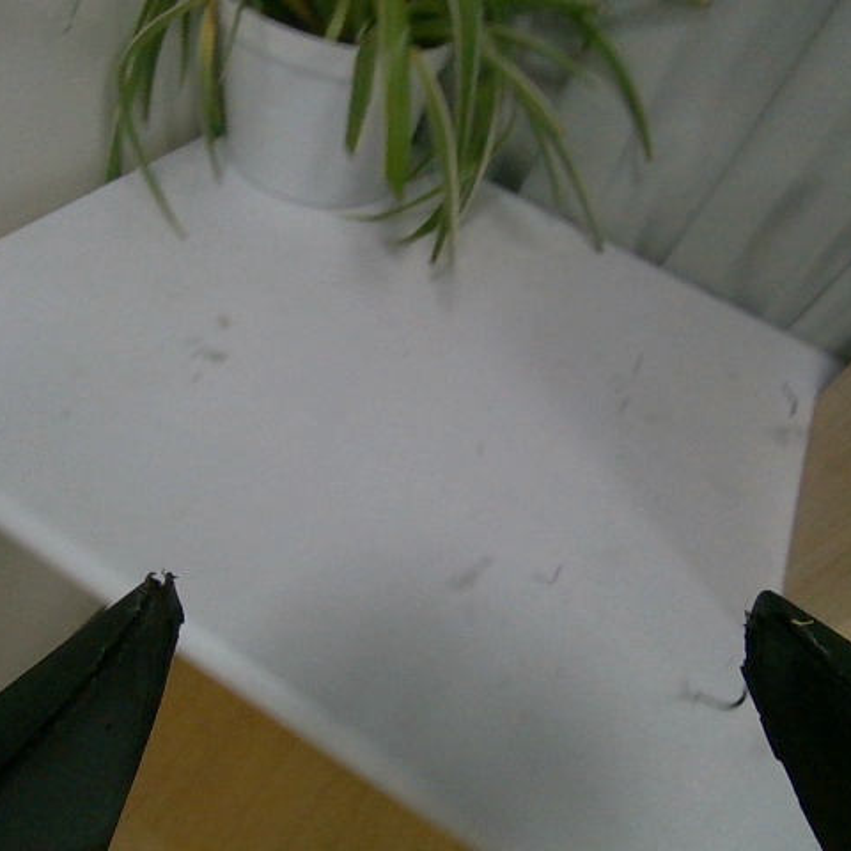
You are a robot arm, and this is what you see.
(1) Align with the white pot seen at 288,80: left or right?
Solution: Left
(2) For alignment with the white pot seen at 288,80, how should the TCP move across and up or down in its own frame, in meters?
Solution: 0.074 m left, then 0.040 m up
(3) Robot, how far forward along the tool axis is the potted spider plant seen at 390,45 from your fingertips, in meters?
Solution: Roughly 0.385 m
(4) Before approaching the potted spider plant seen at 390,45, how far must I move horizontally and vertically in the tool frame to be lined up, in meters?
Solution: 0.006 m left, then 0.062 m up
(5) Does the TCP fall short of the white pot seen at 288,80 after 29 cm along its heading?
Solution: Yep
